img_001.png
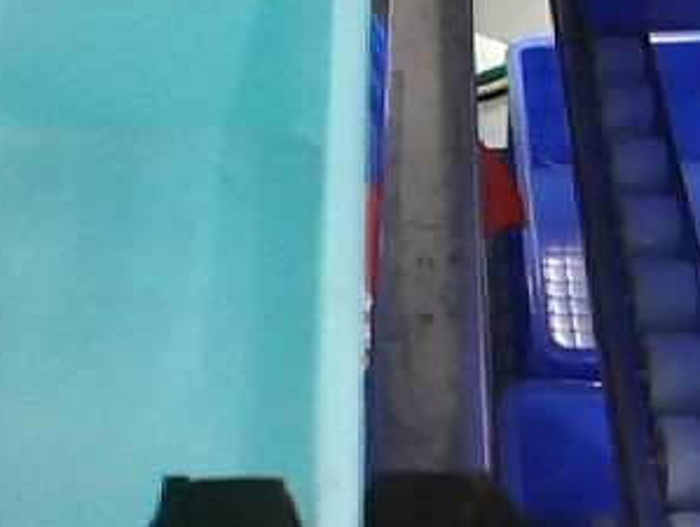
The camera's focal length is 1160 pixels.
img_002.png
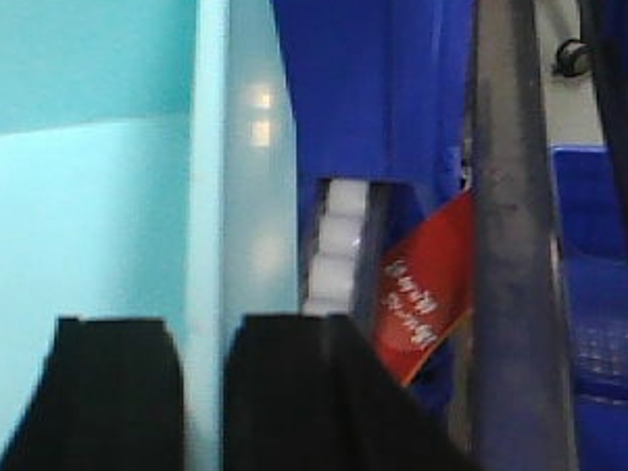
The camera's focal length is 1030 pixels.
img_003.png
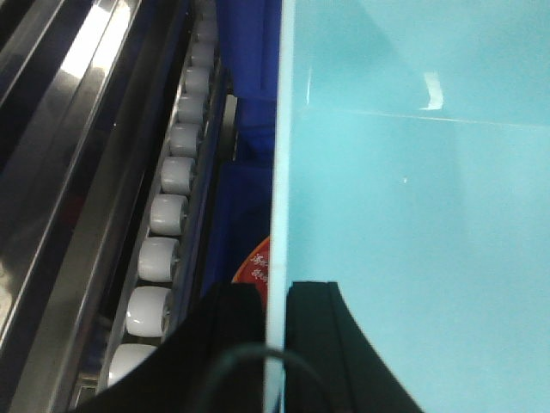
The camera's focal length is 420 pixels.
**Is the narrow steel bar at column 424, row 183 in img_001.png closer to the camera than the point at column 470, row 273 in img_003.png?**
No

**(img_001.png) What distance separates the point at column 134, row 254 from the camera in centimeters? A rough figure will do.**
23 cm

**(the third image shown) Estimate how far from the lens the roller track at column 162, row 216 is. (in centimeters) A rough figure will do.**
32 cm

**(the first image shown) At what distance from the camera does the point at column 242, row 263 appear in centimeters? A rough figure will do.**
24 cm

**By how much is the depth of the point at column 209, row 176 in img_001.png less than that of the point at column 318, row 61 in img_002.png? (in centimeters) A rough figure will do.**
30 cm

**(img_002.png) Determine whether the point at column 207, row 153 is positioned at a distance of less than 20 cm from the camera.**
Yes

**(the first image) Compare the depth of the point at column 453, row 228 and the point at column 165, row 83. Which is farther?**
The point at column 453, row 228

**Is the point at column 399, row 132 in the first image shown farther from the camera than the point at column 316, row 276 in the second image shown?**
No

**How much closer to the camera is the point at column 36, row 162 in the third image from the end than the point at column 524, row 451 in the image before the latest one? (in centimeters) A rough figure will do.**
18 cm

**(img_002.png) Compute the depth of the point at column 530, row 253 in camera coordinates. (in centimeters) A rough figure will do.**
53 cm

